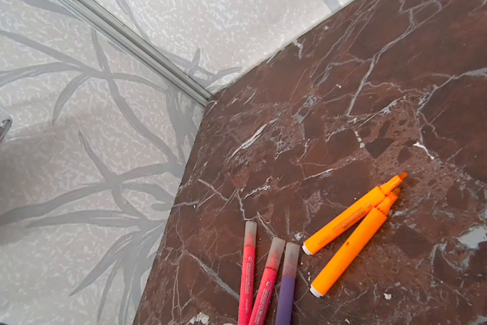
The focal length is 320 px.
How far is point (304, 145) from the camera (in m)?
0.442
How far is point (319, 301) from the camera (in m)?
0.322
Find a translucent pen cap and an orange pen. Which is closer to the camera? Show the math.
Translucent pen cap: at (275, 252), depth ≈ 38.1 cm
Orange pen: at (374, 220), depth ≈ 30.0 cm
Depths: 30.0 < 38.1
Answer: orange pen
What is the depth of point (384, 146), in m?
0.339
